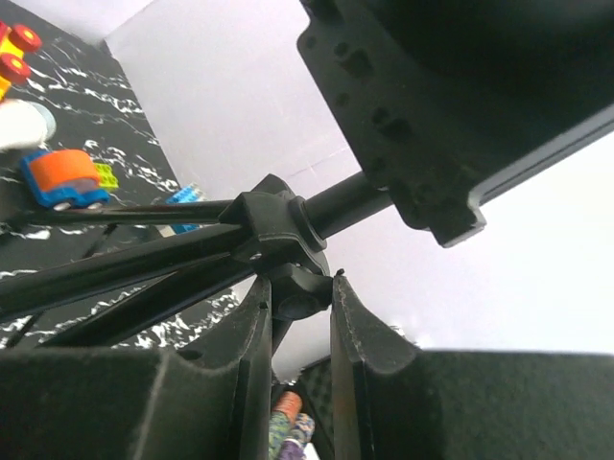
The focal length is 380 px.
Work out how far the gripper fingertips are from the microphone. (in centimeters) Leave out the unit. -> 38
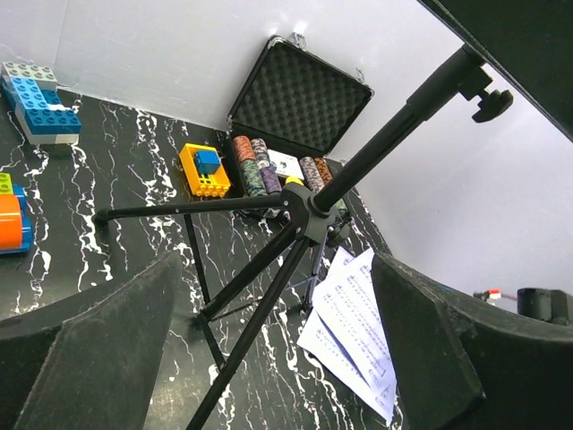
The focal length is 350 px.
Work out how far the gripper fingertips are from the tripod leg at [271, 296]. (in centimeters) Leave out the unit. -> 18
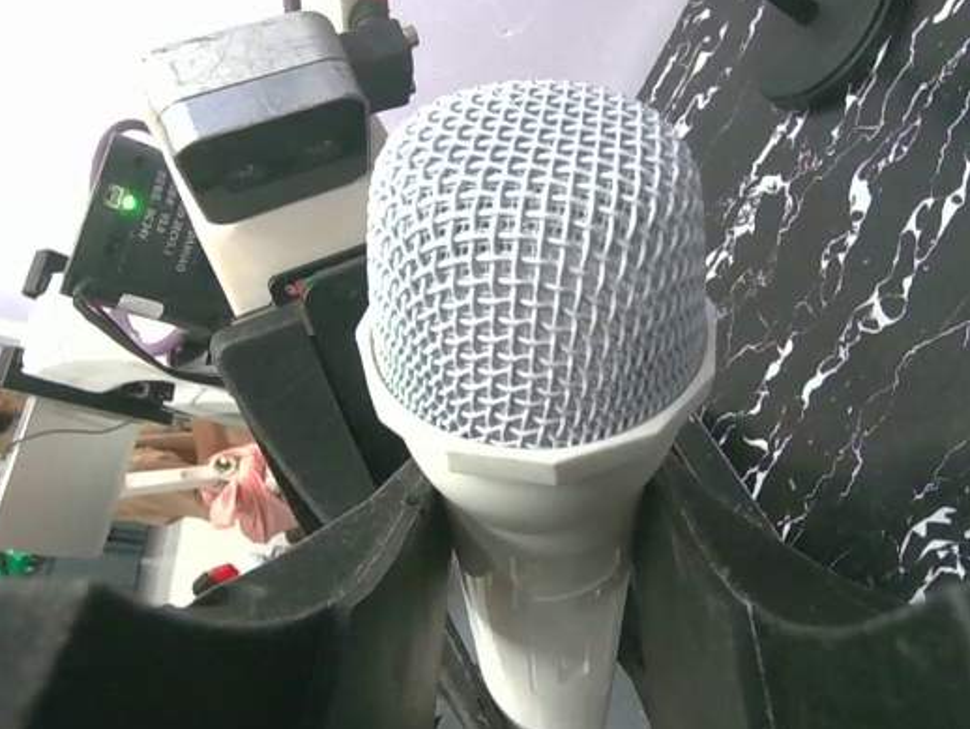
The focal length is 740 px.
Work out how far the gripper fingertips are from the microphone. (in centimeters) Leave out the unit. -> 7
